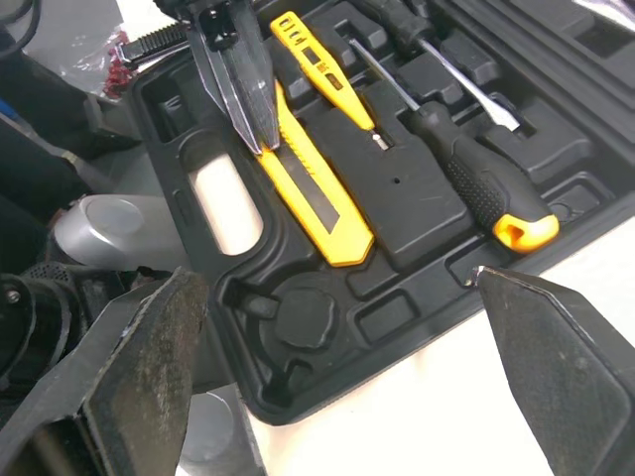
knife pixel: (x=317, y=203)
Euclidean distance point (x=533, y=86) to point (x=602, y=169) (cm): 4.8
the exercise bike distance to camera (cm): not in this picture
